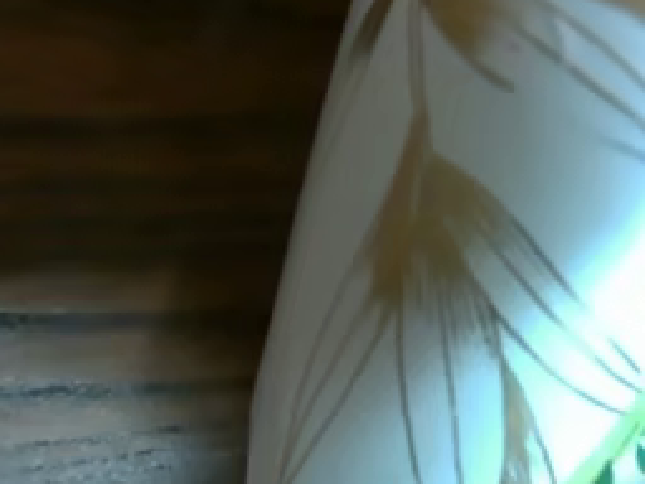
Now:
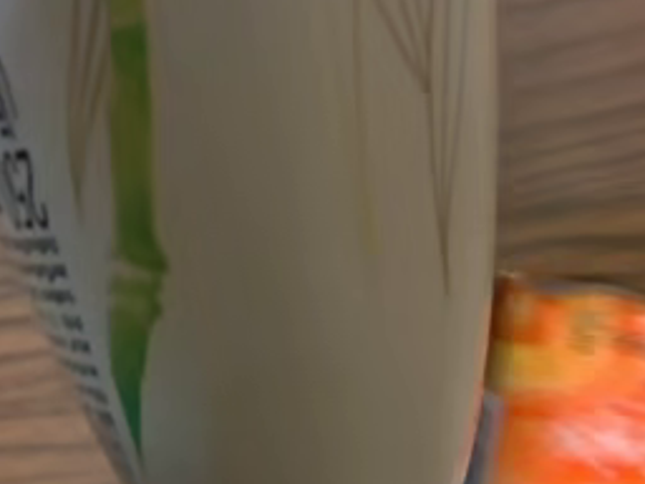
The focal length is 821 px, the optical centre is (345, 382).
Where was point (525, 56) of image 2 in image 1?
out of view
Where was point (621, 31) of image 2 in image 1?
out of view
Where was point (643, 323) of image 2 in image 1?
out of view
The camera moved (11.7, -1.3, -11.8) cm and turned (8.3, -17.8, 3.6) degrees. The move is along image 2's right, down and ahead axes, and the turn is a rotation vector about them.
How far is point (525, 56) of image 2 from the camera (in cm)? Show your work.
Same point in image 1: out of view, so can't triangulate
Depth ≈ 18.7 cm
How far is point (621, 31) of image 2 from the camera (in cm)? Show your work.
Same point in image 1: out of view, so can't triangulate
Depth ≈ 18.6 cm
